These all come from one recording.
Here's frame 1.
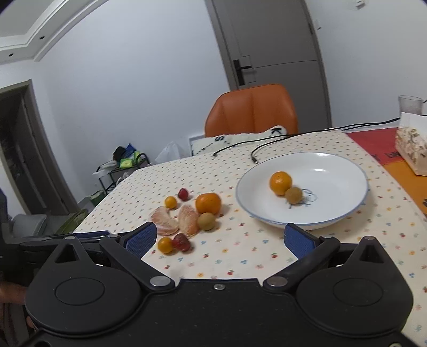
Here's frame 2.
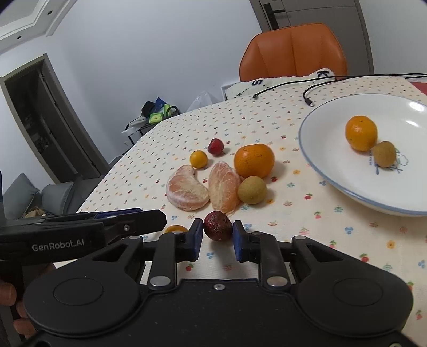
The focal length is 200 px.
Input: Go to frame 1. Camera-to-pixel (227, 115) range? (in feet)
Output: 3.2 ft
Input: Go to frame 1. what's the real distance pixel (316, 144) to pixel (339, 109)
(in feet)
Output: 4.1 ft
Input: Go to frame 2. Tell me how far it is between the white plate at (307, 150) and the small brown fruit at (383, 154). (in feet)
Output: 0.3 ft
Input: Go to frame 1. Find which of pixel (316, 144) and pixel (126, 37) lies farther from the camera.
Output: Pixel (126, 37)
